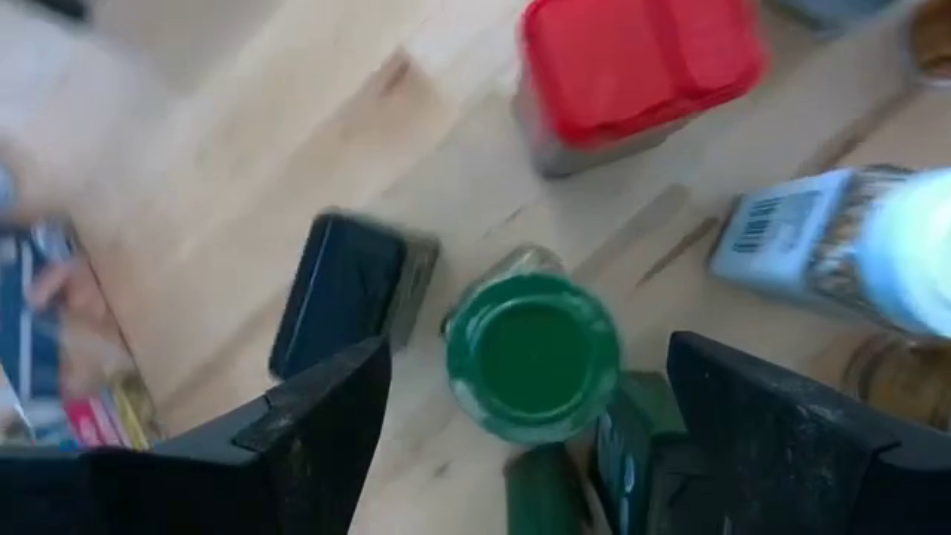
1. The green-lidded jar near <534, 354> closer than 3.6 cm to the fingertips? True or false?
true
